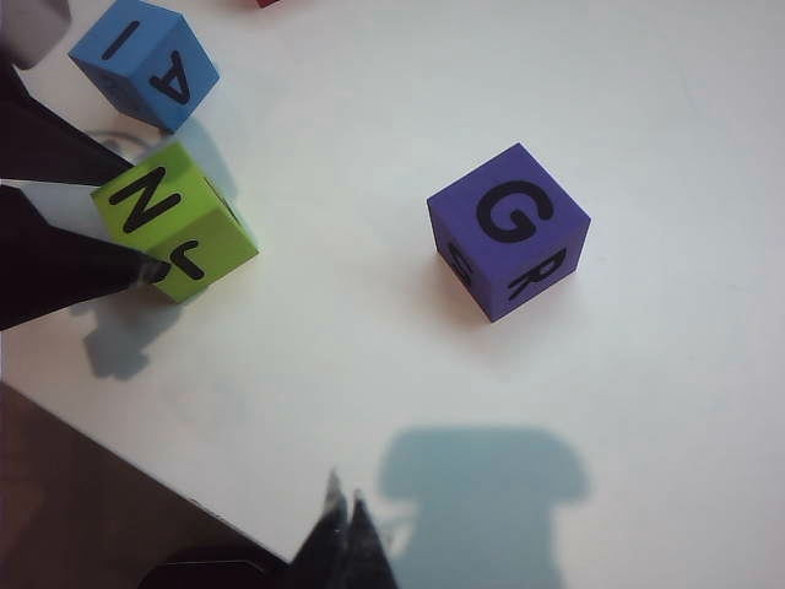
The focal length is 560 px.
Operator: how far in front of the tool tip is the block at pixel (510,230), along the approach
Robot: 15.2 cm
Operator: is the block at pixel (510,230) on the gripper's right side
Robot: yes
